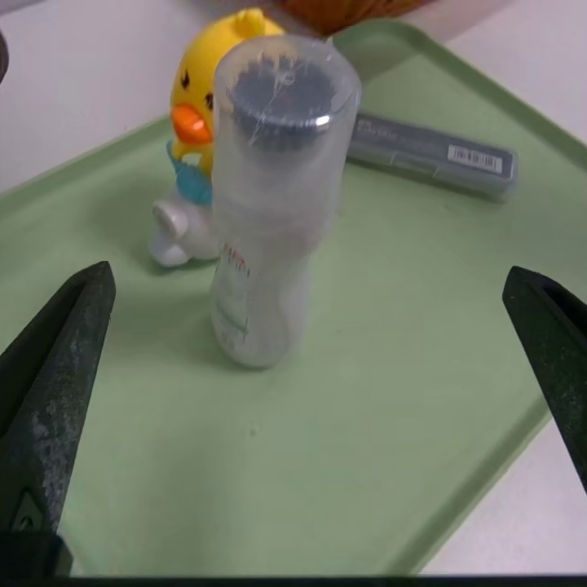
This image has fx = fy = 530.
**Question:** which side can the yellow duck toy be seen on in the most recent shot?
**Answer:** Left.

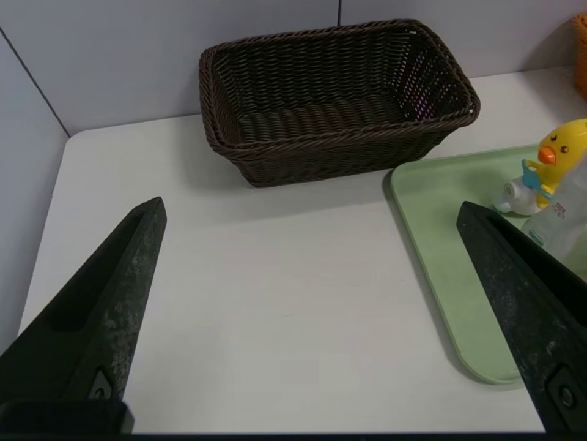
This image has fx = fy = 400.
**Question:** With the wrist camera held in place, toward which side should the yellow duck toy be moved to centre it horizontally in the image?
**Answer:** Left.

